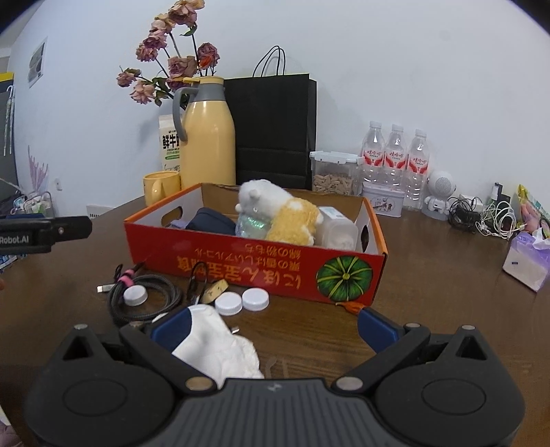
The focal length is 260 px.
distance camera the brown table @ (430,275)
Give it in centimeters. 34 cm
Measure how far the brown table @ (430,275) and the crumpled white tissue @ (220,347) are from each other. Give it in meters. 0.32 m
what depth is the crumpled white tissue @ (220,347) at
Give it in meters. 0.18 m
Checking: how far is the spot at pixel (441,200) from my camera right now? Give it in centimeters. 59 cm
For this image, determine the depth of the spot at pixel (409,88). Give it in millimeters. 527 mm
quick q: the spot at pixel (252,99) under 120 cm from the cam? yes
